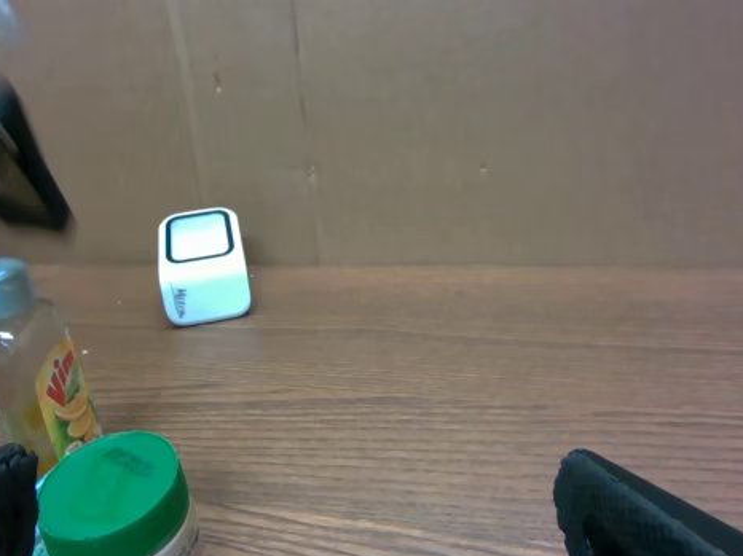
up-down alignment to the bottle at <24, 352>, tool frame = 8.3 centimetres down
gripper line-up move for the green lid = 8.7 centimetres to the left, then 11.1 centimetres down
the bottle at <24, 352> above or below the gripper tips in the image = above
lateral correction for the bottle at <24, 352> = left
